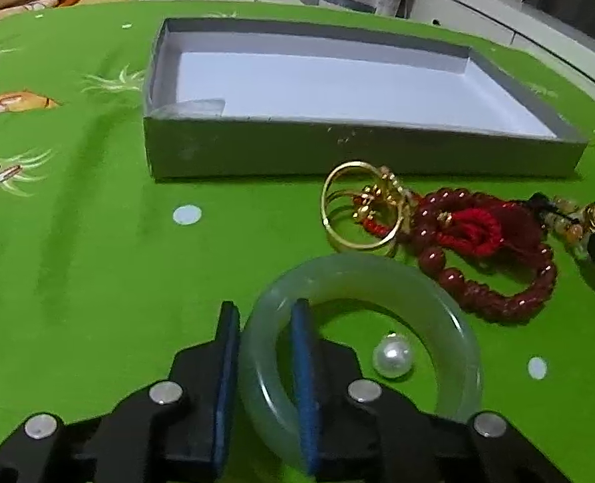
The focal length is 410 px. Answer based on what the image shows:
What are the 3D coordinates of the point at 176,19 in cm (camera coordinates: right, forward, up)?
(-9.2, 27.4, 17.1)

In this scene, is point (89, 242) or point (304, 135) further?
point (304, 135)

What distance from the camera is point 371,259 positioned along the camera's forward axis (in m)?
0.146

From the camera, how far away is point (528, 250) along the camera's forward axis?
0.170m

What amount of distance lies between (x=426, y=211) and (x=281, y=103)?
0.407 ft

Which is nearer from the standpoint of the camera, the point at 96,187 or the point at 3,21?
the point at 96,187

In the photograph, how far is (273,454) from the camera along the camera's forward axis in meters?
0.109

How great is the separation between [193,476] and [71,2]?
4.217ft

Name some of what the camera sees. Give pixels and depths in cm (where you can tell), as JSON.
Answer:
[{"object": "loose pearl", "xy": [393, 356], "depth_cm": 12.8}, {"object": "grey tray", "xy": [363, 150], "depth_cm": 19.7}, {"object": "pale green jade bangle", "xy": [441, 328]}]

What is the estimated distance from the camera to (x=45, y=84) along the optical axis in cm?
23.9

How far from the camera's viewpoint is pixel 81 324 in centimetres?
12.5

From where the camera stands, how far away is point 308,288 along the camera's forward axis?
0.134 metres

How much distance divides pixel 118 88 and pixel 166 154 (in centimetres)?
11.2

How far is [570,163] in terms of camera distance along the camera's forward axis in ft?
0.810

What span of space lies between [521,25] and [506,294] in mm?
648

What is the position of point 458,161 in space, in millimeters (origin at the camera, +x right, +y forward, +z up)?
(92, 218, 44)

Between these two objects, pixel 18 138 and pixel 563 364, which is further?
pixel 18 138

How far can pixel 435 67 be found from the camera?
0.352 m
